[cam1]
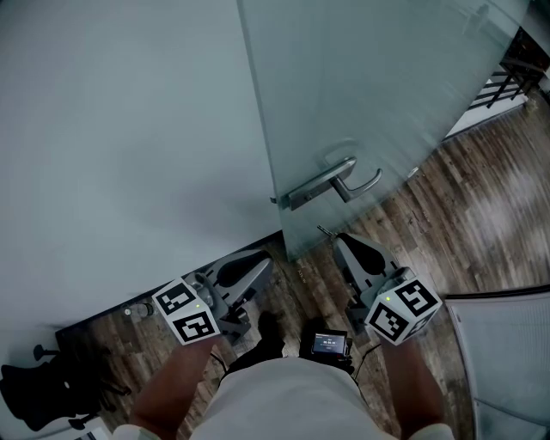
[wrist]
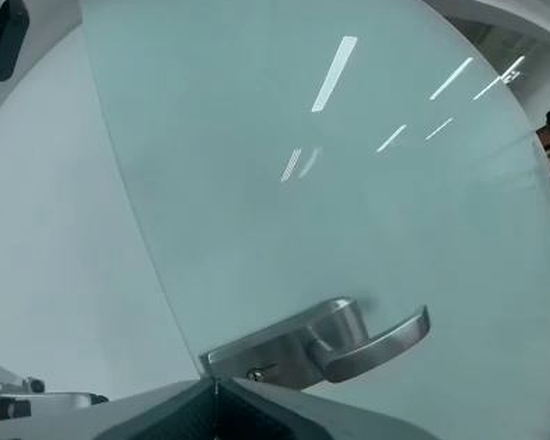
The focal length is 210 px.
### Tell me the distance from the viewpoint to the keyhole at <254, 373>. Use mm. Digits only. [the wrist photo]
172

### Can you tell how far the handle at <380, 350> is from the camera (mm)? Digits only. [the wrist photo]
146

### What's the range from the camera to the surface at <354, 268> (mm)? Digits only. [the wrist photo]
231

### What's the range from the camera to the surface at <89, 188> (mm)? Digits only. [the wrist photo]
240

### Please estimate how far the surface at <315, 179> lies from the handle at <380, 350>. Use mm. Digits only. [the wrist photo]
182

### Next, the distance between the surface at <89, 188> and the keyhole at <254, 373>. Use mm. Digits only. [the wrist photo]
336

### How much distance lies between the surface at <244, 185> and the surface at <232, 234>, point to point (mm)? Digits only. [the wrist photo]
58

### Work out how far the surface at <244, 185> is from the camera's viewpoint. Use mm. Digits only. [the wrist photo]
242

